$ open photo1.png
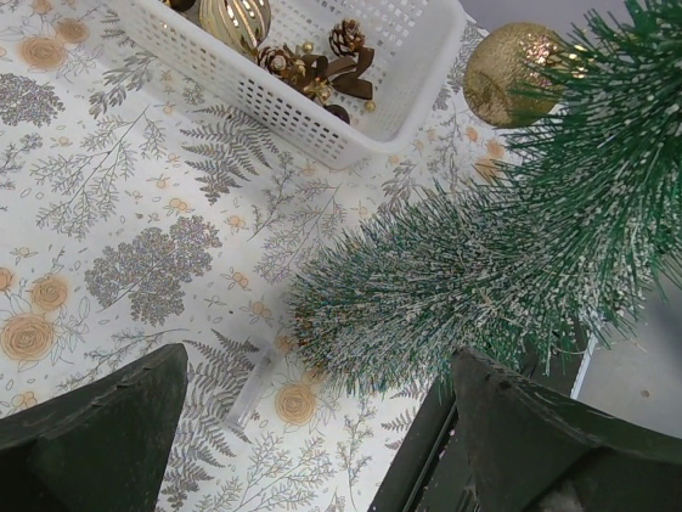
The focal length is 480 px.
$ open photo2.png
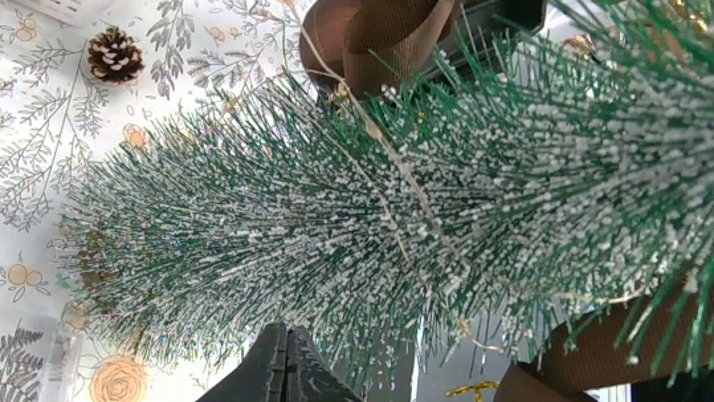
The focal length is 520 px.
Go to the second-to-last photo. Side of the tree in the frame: right.
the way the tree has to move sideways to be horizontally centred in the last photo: left.
